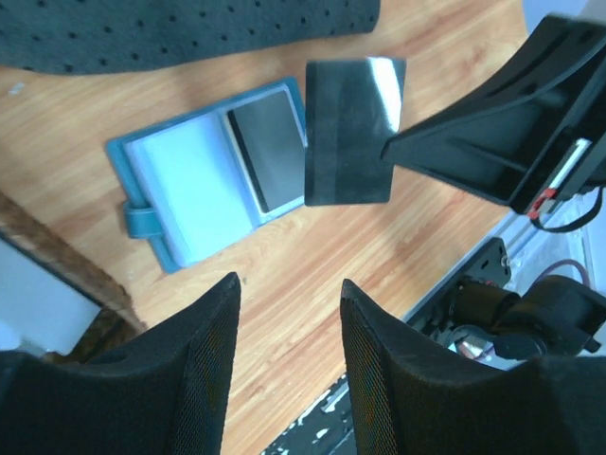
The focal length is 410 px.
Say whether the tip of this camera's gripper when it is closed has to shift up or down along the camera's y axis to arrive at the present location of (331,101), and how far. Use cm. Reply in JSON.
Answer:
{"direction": "up", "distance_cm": 8.6}

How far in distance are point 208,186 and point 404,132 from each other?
14.3 cm

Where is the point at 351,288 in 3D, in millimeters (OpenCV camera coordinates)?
(15, 19, 130)

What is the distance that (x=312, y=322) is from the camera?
38.9 cm

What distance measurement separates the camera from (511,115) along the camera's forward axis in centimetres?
22.6

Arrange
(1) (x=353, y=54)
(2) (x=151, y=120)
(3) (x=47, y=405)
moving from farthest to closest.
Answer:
(1) (x=353, y=54) > (2) (x=151, y=120) > (3) (x=47, y=405)

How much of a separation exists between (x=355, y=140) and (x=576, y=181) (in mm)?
124

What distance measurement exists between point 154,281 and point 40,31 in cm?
17.4

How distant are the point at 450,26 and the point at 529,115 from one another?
0.852 feet

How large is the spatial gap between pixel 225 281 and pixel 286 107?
0.22 meters

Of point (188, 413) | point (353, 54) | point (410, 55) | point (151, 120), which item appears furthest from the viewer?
point (410, 55)

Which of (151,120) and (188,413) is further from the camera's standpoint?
(151,120)

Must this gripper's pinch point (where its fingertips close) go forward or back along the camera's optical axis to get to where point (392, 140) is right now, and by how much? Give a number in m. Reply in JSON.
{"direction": "forward", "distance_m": 0.085}

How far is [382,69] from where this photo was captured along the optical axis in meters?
0.22

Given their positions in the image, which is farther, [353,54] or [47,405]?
[353,54]

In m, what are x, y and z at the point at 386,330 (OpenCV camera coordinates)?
(0.019, 0.024, 0.094)

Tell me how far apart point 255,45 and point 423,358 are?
281 mm

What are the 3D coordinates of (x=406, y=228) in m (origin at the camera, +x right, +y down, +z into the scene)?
(0.110, 0.002, 0.441)

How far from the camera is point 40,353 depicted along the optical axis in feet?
0.80

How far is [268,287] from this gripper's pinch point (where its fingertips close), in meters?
0.21

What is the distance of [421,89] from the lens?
42.6 cm

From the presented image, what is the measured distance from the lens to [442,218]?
1.548ft

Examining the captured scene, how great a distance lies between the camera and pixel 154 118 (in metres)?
0.29

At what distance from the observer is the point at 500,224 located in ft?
1.76

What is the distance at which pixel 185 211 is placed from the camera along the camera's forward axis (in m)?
0.29

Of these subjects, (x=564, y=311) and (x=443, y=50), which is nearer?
(x=564, y=311)

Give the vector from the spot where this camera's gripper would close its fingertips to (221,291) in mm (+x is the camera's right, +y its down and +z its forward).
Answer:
(-19, -1, -26)
